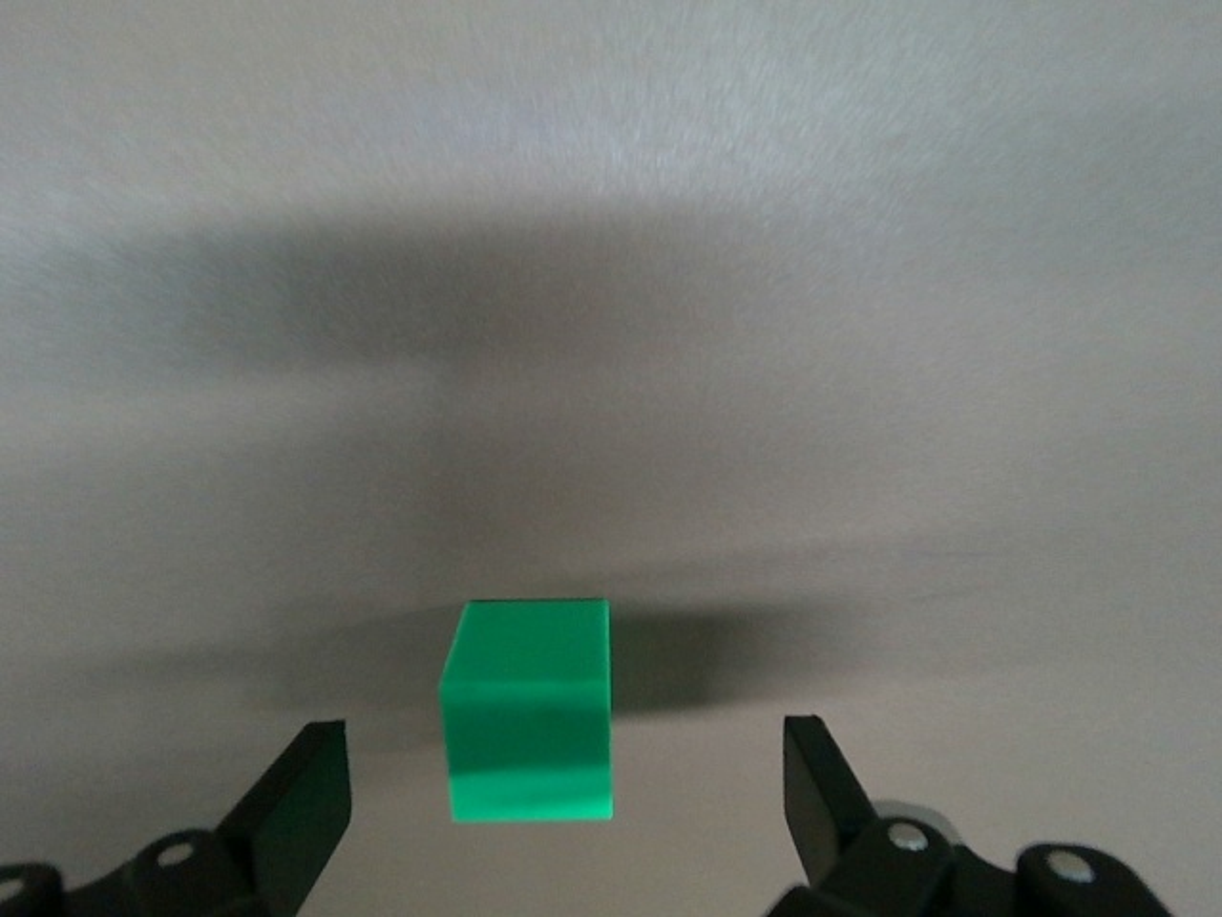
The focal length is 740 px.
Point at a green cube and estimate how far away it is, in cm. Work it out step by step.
Location: (527, 667)
Edges: (523, 600), (527, 820)
Apparent size = sqrt((527 - 523)^2 + (820 - 600)^2) = 220 px
Actual size: about 4.7 cm
Depth = focal length * actual size / apparent size = 740 * 4.7 / 220 = 15.8 cm
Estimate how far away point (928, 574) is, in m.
0.173
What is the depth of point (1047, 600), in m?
0.175
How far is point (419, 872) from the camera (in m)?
0.201
